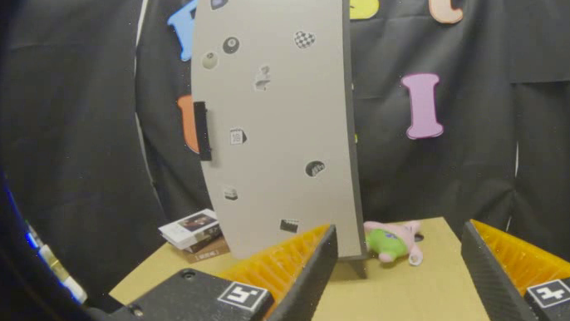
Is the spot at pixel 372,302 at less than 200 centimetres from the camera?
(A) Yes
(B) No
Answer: (A)
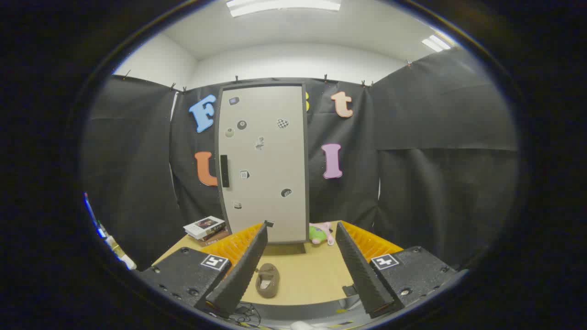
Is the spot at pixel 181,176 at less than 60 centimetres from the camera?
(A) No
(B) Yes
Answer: (A)
